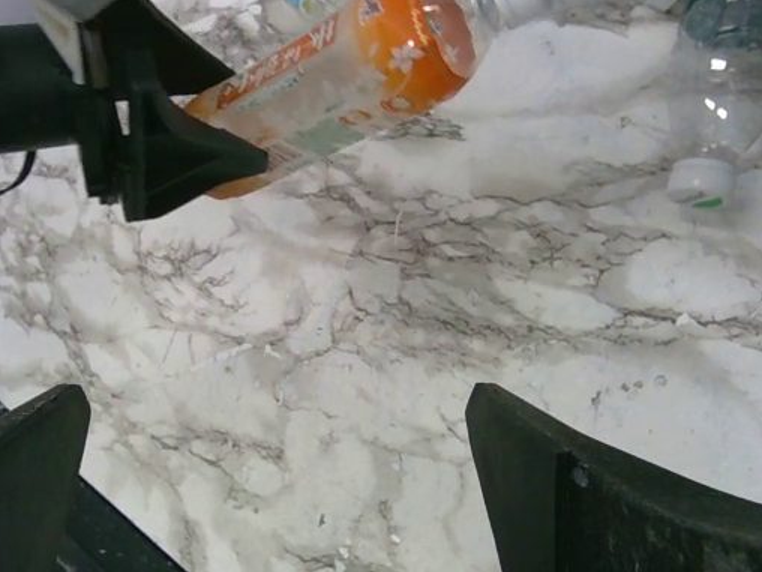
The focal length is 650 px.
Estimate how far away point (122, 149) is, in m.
0.304
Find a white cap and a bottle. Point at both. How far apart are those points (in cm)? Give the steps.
White cap: at (702, 177), depth ~ 34.4 cm
Bottle: at (384, 60), depth ~ 29.3 cm
Difference across the image ~ 18.1 cm
Depth difference = 34.4 - 29.3 = 5.1 cm
Distance = sqrt(difference across the image**2 + depth difference**2) = sqrt(18.1**2 + 5.1**2) = 18.8 cm
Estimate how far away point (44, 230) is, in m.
0.664
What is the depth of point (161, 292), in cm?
56.8
